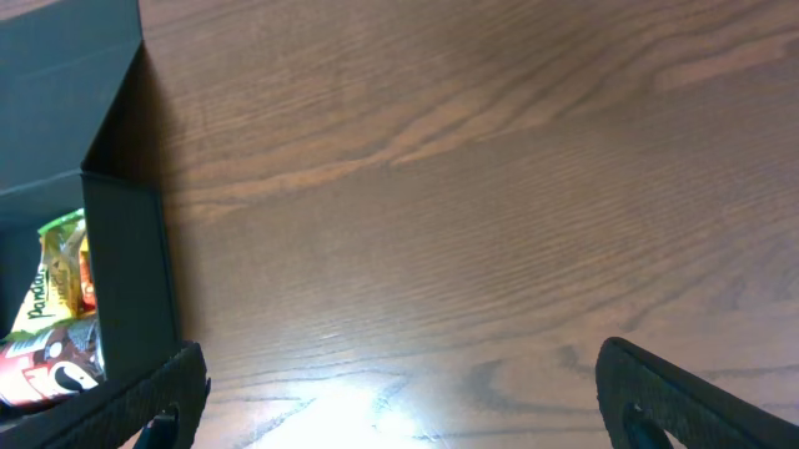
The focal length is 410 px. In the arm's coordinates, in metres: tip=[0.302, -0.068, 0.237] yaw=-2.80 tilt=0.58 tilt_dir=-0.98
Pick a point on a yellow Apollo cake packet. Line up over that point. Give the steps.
Yellow Apollo cake packet: pixel (51, 304)
Going straight down, the gripper lands at: (444, 304)
Error right in the picture ≈ -0.320 m
Error up in the picture ≈ -0.002 m
Picture right, in the arm's axes = (cos(yaw), sin(yaw)) = (cos(-2.80), sin(-2.80)) = (-0.942, -0.335)
Picture up, in the arm's axes = (-sin(yaw), cos(yaw)) = (0.335, -0.942)
Move = error right * picture right + error up * picture up = -0.320 * (-0.942, -0.335) + (-0.002) * (0.335, -0.942) = (0.301, 0.109) m
New position = tip + move = (0.302, -0.068) + (0.301, 0.109) = (0.603, 0.041) m
Distance to move = sqrt(0.301^2 + 0.109^2) = 0.320 m
Already lined up (within 0.02 m)? 0.320 >= 0.02, so no
